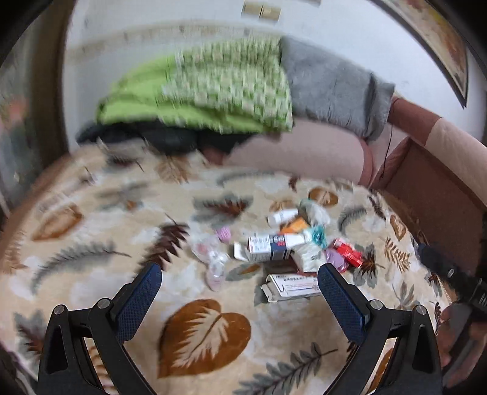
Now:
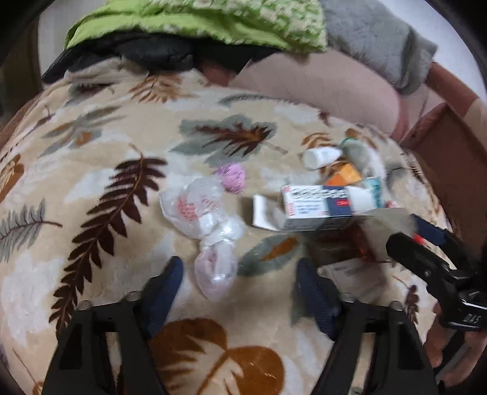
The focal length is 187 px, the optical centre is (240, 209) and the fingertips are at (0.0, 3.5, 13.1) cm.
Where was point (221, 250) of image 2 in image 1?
[217, 266]
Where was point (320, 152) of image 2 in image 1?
[278, 215]
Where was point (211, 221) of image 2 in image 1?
[214, 254]
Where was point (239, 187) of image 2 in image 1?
[227, 239]
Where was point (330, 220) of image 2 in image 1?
[274, 253]
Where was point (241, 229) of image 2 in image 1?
[228, 259]
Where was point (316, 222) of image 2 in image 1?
[267, 255]
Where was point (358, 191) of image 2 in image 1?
[295, 236]
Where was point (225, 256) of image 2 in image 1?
[220, 269]
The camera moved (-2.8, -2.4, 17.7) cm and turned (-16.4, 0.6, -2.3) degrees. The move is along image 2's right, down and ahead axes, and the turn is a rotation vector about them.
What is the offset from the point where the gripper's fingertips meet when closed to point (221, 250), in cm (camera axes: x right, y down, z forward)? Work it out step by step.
Match in image 1: (217, 266)
Lens distortion: too large to triangulate
Estimated depth ≈ 13.4 cm
Right of the camera = (x - centre x) · depth / focal length = (221 - 240) · 13.4 / 187 = -1.4 cm
Down from the camera = (y - centre y) · depth / focal length = (250 - 209) · 13.4 / 187 = 2.9 cm
Offset = (right, down, depth) - fingertips = (-1.4, 2.9, 13.4) - (0.0, 3.5, 13.1) = (-1.4, -0.6, 0.3) cm
Is that point where the fingertips would close? yes
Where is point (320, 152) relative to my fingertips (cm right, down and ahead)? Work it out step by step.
Match in image 1: (278, 215)
Lens distortion: too large to triangulate
Estimated depth ≈ 23.6 cm
Right of the camera ≈ 11.1 cm
Down from the camera ≈ -8.0 cm
Offset = (right, down, depth) - fingertips = (11.1, -8.0, 23.6) - (0.0, 3.5, 13.1) = (11.1, -11.5, 10.5) cm
Is that point where the fingertips would close? no
